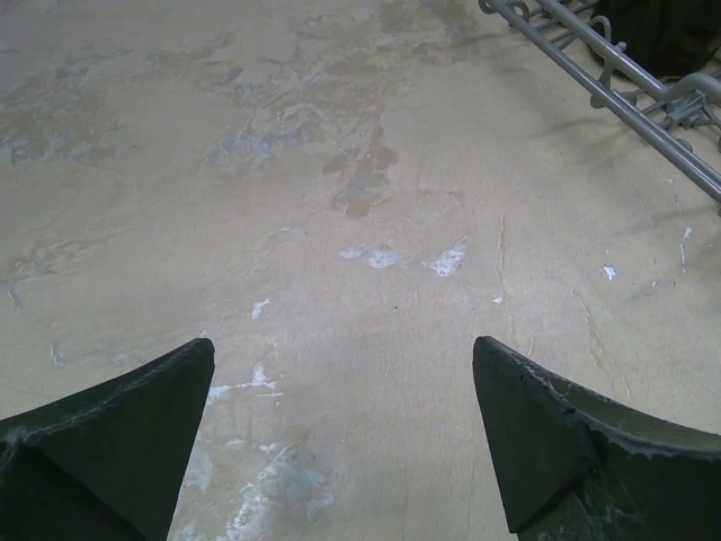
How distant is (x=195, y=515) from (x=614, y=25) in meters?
0.373

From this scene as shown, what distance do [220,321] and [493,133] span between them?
206 mm

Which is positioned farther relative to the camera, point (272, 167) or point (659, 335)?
point (272, 167)

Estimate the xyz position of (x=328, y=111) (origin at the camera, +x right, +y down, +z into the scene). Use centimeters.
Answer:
(-2.6, -11.3, 30.1)

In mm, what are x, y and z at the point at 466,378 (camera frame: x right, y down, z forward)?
(50, 51, 216)

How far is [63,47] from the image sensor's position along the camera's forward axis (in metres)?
0.349

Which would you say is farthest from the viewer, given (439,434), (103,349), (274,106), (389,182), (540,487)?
(274,106)

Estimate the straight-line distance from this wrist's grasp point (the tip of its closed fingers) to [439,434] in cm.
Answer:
8.8

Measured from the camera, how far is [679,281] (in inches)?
9.16

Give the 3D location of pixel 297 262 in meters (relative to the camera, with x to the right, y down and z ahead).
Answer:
(-0.039, -0.007, 0.250)

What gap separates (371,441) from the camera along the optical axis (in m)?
0.206

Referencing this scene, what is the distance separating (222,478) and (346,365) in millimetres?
77

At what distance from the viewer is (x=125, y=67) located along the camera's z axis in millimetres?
334

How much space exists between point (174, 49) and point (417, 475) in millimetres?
350

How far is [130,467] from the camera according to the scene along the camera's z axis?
0.095m

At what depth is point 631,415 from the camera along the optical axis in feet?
0.267

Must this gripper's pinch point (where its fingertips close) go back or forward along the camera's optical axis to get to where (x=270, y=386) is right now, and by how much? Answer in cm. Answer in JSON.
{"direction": "forward", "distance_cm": 7.2}

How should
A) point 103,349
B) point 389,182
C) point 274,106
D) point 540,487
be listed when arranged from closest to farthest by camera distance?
point 540,487 → point 103,349 → point 389,182 → point 274,106

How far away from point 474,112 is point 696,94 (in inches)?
5.62

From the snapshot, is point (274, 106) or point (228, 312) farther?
point (274, 106)

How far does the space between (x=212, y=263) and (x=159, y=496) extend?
0.162 m

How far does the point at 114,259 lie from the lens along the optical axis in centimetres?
25.8

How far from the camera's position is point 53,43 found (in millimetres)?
351

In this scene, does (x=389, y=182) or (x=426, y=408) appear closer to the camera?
(x=426, y=408)

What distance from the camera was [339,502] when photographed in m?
0.195

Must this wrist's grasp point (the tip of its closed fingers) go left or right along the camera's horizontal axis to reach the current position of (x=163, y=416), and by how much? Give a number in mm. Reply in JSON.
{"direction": "left", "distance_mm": 43}

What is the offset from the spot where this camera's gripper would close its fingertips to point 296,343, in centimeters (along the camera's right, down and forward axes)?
(-2.8, 1.1, 8.1)
